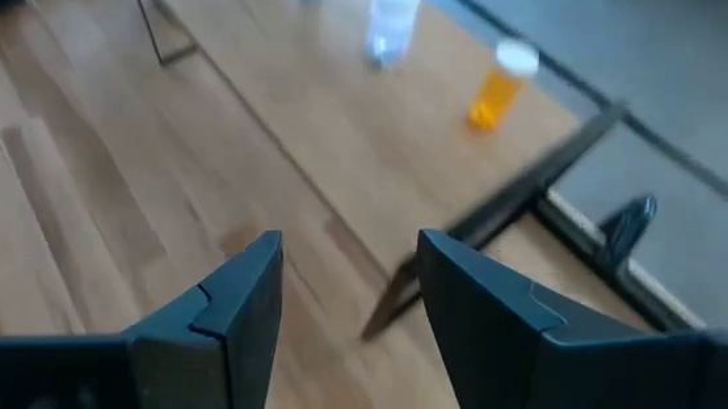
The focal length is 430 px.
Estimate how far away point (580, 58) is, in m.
1.764
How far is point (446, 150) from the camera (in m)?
0.295
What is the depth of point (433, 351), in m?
0.364
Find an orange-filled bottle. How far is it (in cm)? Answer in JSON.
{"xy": [513, 70], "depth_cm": 25.4}
